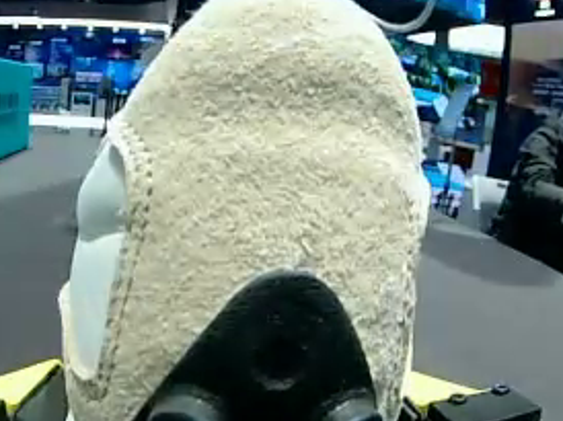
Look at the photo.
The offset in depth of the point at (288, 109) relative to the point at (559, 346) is -158 mm.
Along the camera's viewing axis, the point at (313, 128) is 57 mm out.
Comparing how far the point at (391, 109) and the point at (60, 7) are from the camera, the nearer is the point at (391, 109).
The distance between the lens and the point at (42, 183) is 414 mm.
